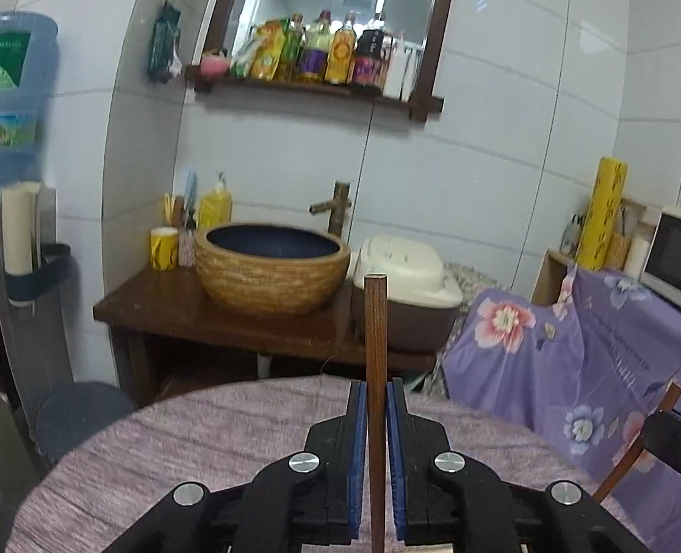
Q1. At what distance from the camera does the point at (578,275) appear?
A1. 97.3 cm.

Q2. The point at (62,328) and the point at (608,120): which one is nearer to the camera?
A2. The point at (62,328).

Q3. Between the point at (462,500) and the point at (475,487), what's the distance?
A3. 0.4 cm.

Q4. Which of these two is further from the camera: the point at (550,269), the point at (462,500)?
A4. The point at (550,269).

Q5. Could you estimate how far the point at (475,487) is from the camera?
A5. 6.4 cm.

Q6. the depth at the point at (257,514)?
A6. 6.1 cm.

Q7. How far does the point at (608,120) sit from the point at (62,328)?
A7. 188.0 cm.

